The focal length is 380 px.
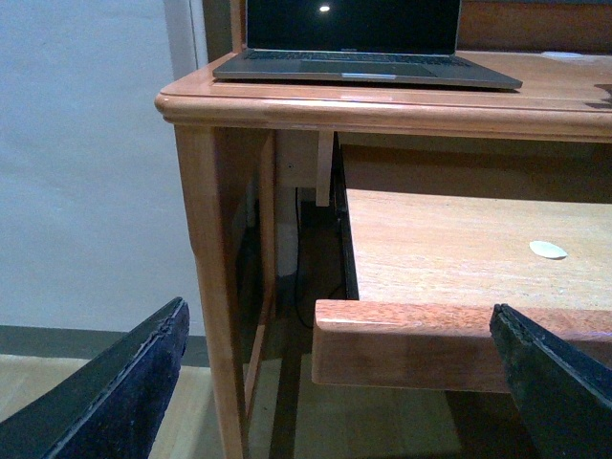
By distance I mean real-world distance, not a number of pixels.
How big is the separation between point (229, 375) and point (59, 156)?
18.96 inches

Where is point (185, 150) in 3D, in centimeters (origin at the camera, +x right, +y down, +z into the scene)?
(-10.8, -7.6, 34.4)

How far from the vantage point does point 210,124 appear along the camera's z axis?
323 millimetres

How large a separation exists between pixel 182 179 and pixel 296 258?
0.683m

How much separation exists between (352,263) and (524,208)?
7.10 inches

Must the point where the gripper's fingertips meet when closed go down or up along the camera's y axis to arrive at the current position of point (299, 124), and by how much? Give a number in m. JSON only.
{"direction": "up", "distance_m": 0.113}

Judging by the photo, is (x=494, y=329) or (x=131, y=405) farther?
(x=494, y=329)

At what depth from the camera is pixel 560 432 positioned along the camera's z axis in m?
0.078

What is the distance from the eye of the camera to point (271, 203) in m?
0.896

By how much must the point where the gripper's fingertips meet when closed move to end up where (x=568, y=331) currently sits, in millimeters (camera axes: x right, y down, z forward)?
(118, 25, 80)

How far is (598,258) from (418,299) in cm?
15.0

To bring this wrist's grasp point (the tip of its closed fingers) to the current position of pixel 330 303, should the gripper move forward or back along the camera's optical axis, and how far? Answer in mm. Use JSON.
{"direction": "forward", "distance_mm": 95}

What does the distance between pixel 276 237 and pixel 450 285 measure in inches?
30.26

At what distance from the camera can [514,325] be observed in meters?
0.092

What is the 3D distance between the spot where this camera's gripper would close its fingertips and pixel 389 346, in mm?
97

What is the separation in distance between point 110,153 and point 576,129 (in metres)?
0.657

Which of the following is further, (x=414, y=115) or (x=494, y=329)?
(x=414, y=115)

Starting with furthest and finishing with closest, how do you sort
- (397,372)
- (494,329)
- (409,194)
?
(409,194) > (397,372) > (494,329)

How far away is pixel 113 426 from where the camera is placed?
68 mm

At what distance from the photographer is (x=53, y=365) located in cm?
91.0

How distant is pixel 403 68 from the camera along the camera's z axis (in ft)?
1.286

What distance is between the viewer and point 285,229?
3.198 ft

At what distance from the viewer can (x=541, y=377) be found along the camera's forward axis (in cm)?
8.2

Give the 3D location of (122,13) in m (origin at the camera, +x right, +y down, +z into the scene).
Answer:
(-0.267, -0.324, 0.553)

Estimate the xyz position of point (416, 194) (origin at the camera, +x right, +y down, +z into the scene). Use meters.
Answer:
(0.101, -0.037, 0.347)

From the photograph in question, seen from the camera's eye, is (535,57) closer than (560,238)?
No

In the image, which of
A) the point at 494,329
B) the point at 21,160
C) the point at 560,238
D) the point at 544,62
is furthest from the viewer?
the point at 21,160
